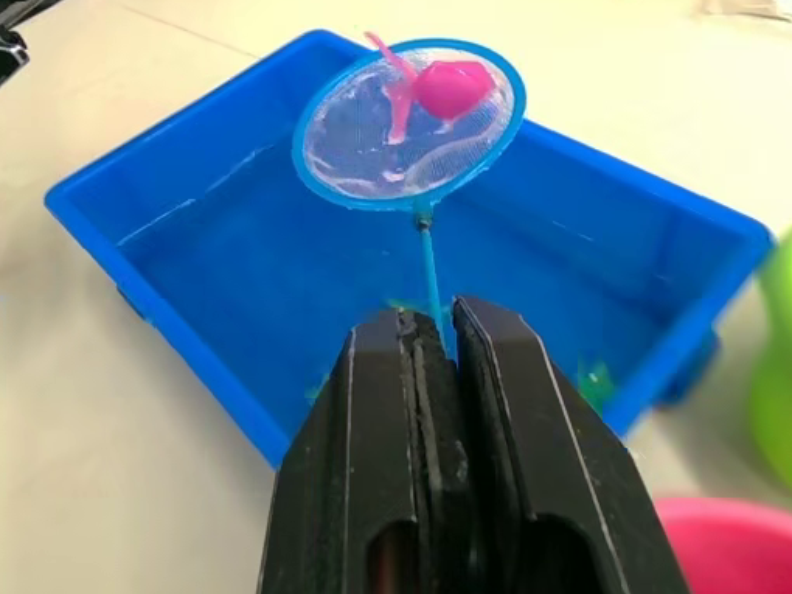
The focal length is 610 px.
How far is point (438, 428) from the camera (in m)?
0.066
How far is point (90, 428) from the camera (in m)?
0.292
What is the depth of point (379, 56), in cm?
20.4
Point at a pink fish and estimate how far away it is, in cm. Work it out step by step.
Location: (449, 87)
Endpoints: (385, 87), (483, 66)
Apparent size = √((483 - 385)² + (87 - 66)²) = 100 px
True size ≈ 3.0 cm
Distance = focal length · true size / apparent size = 610 · 3.0 / 100 = 18.3 cm
